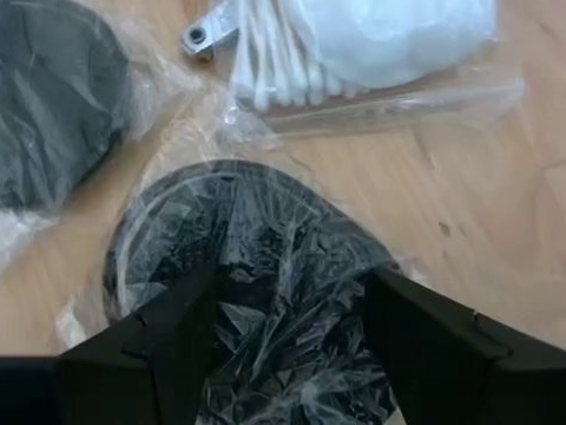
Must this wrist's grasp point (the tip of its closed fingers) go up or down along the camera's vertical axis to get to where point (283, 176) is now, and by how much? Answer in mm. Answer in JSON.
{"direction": "up", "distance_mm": 30}

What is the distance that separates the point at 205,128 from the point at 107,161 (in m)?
0.037

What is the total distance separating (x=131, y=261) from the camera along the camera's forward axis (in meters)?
0.110

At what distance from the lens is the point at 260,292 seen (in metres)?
0.107

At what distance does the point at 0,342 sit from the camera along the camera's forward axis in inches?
4.62

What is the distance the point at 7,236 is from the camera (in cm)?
12.2

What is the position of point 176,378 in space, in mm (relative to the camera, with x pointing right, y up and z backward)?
(-19, -30, -67)

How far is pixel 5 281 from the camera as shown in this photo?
122mm

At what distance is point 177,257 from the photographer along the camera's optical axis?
0.359 feet

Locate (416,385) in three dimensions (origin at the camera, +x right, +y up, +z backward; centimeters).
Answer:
(2.7, -3.6, -8.0)

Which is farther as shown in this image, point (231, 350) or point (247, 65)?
point (247, 65)

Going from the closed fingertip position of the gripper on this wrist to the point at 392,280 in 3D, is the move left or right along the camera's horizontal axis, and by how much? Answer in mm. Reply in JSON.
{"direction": "right", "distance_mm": 25}

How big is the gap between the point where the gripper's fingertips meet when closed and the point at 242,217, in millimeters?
22

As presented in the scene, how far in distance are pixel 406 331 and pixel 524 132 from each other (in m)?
0.088

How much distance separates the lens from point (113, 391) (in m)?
0.044

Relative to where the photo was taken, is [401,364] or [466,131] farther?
[466,131]

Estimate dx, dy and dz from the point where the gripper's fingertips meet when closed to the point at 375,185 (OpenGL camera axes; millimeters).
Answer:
(28, 28, -18)

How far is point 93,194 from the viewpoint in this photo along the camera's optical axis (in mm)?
127

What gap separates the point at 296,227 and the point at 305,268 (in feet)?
0.039

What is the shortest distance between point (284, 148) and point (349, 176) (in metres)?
0.024

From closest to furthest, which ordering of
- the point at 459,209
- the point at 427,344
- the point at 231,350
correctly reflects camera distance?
the point at 427,344 < the point at 231,350 < the point at 459,209

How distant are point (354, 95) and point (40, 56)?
108mm

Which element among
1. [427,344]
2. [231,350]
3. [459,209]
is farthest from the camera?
[459,209]

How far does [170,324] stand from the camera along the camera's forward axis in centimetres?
6.8

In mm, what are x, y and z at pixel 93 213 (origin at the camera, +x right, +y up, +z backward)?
(-65, 0, -126)

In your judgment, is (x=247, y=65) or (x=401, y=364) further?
(x=247, y=65)

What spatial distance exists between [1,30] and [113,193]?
2.77 inches
